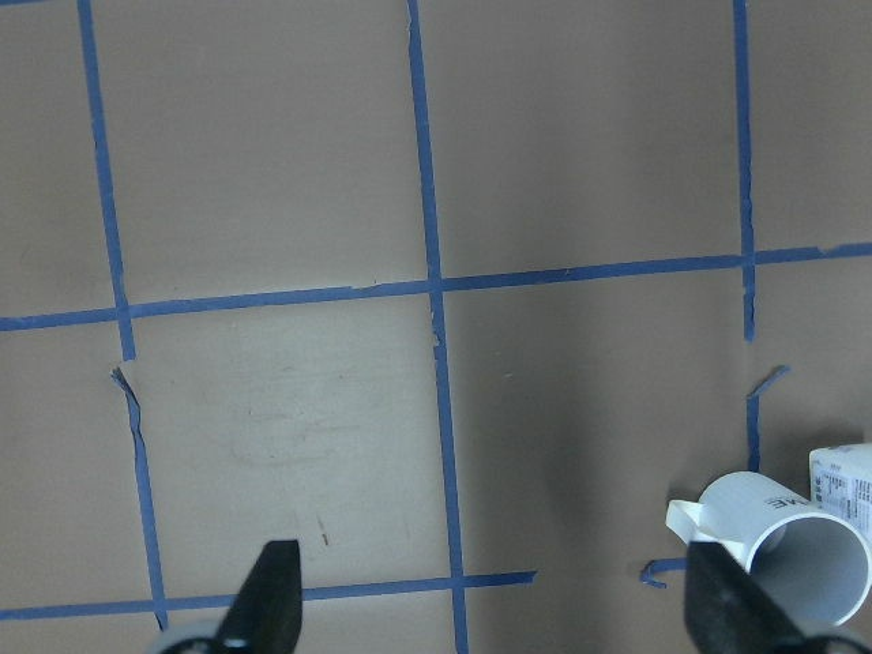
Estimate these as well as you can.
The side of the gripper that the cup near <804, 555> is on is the right.
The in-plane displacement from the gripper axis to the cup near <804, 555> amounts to 25.3 cm to the right and 14.2 cm down.
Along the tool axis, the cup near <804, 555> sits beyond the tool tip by 29.1 cm.
